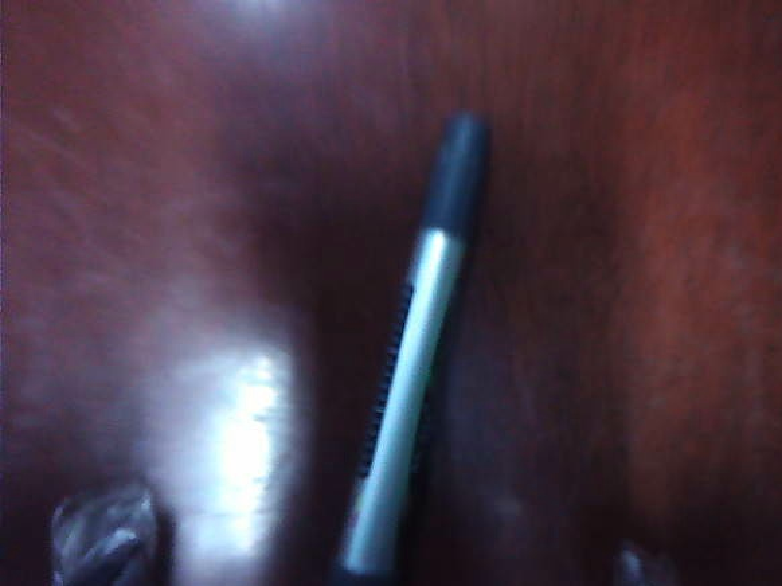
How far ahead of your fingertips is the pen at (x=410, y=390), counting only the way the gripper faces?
roughly 0.018m

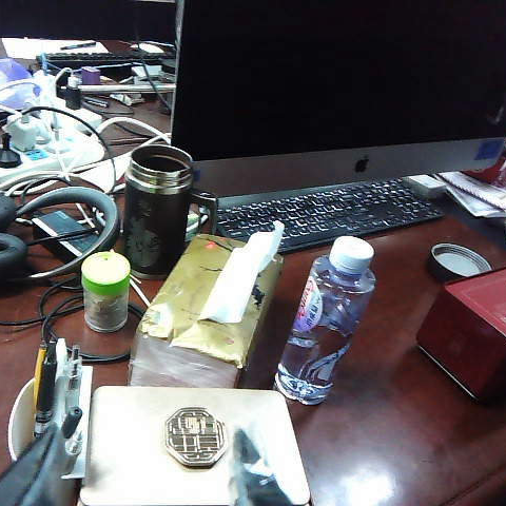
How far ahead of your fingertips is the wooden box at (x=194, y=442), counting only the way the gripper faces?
roughly 0.153m

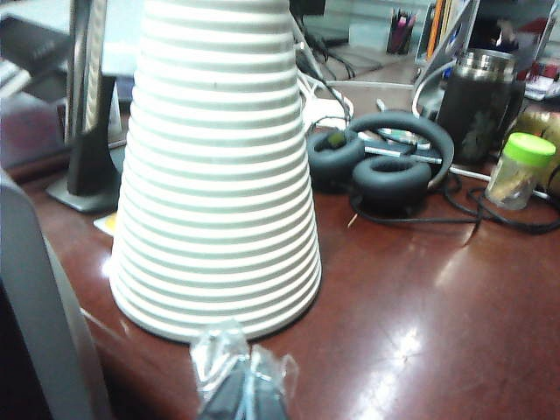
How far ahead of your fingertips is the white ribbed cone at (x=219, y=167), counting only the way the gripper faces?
roughly 0.153m

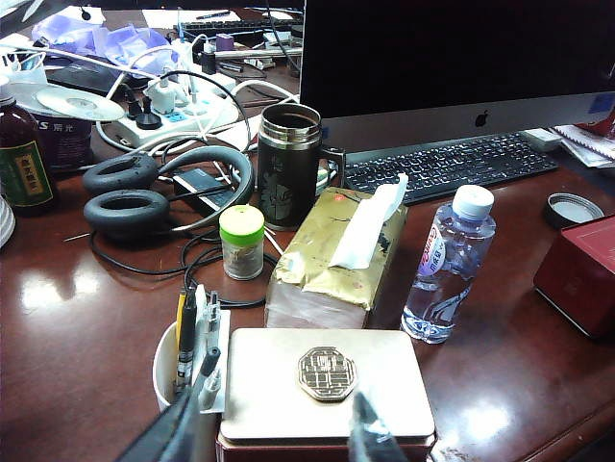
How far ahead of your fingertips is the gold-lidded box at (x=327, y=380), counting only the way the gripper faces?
roughly 0.156m

